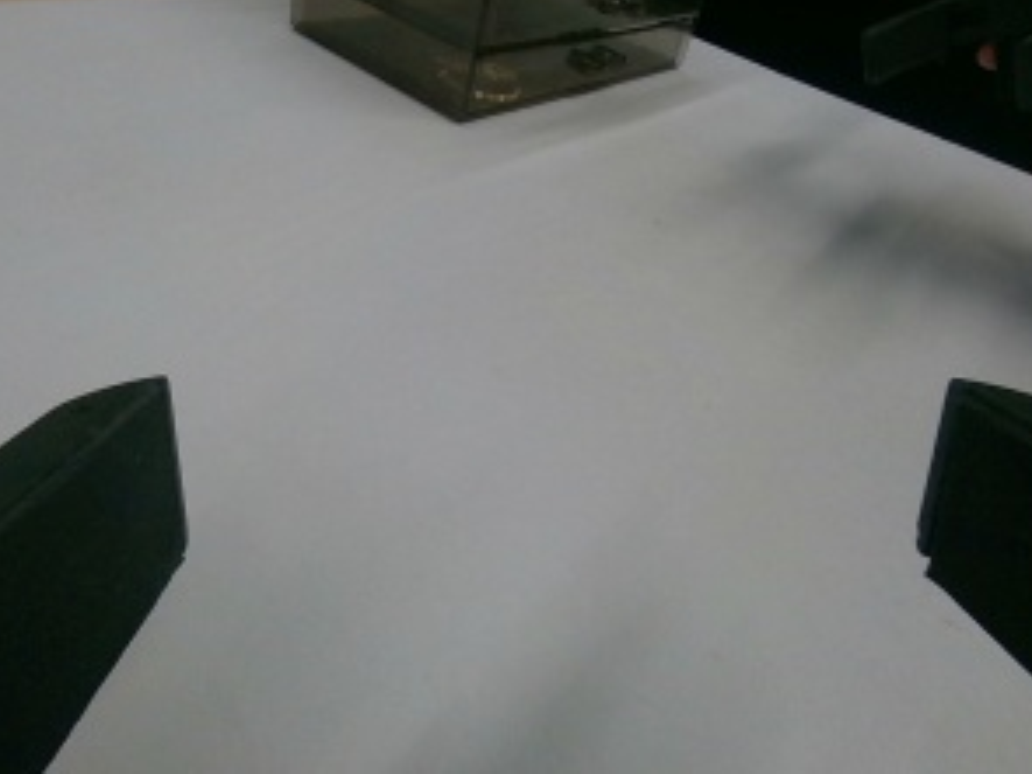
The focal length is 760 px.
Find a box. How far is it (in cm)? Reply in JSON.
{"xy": [502, 12], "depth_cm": 35.0}
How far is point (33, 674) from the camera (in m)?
0.062
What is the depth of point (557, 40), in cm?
39.5
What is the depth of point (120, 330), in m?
0.217
